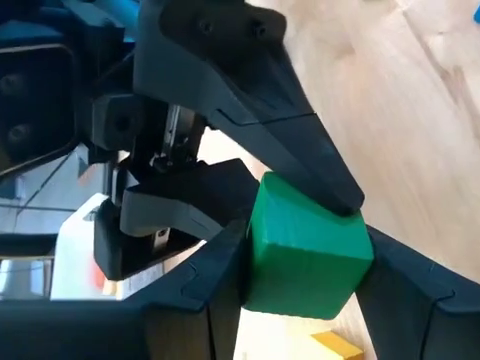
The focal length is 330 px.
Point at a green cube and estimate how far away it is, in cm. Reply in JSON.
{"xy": [313, 255], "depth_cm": 8.0}
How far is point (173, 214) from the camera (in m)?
0.13
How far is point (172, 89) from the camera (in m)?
0.10
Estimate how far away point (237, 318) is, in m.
0.08
